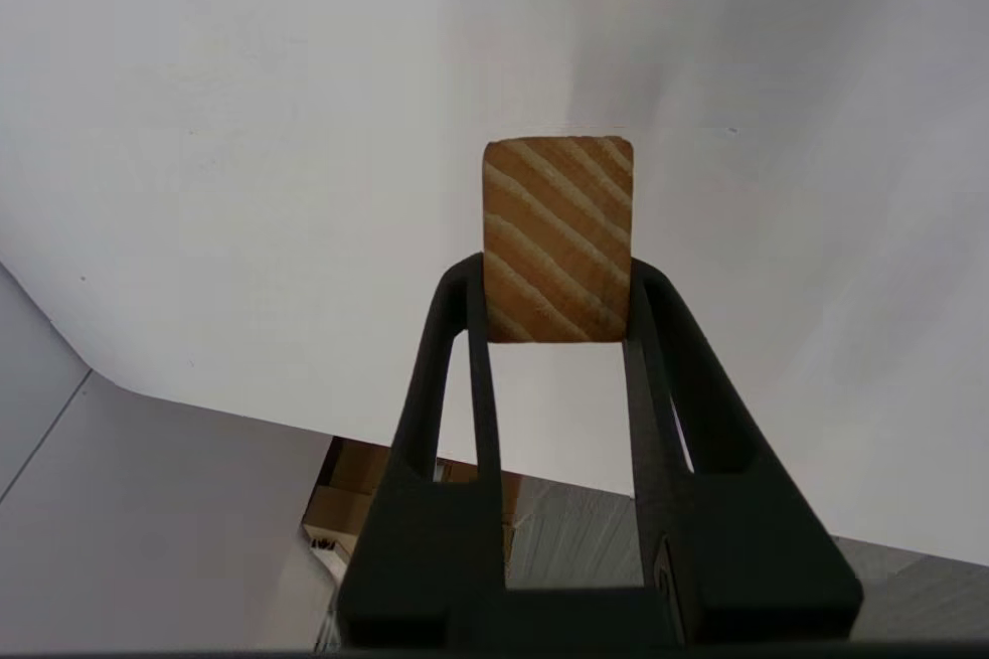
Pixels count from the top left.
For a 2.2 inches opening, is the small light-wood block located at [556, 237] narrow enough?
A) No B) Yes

B)

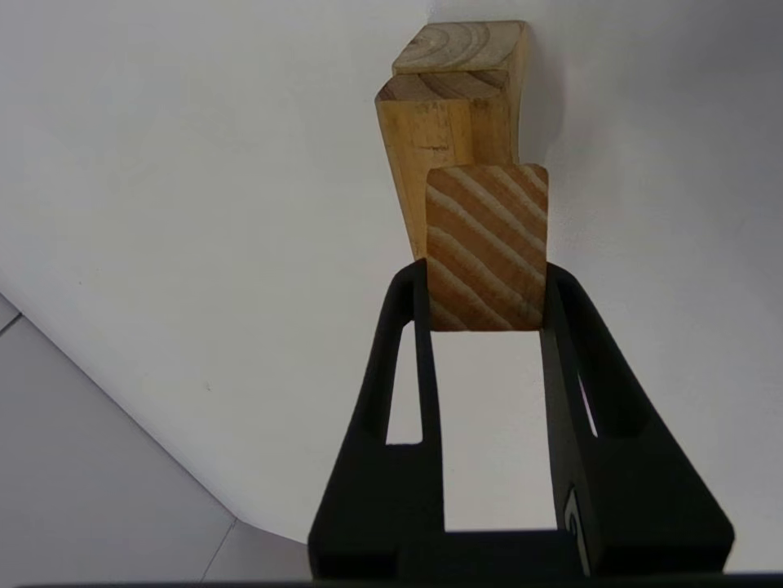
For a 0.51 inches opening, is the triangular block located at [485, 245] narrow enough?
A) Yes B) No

B)

